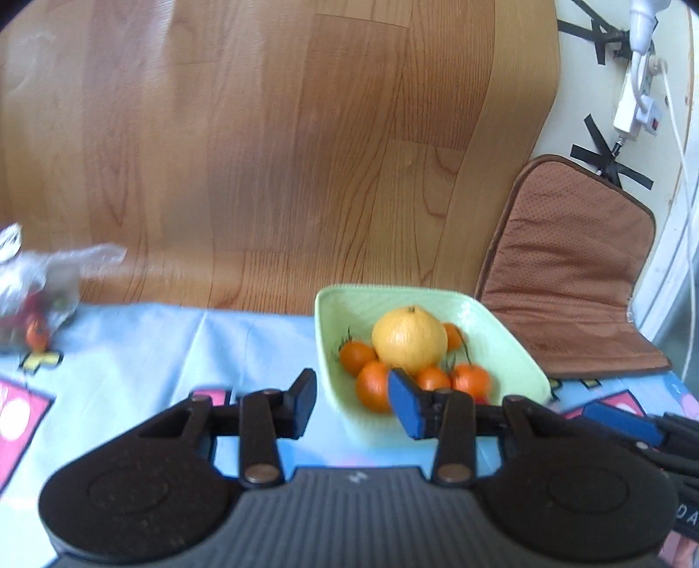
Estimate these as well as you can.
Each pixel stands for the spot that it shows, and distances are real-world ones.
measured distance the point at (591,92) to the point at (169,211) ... 21.7 inches
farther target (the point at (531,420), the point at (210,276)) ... the point at (210,276)
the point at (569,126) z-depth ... 12.2 inches
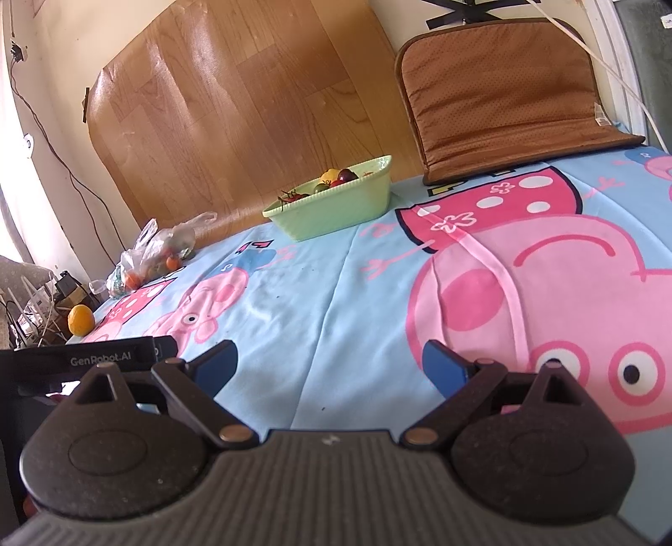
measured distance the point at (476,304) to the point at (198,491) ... 6.8 inches
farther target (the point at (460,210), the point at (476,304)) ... the point at (460,210)
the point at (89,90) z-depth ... 22.1 inches
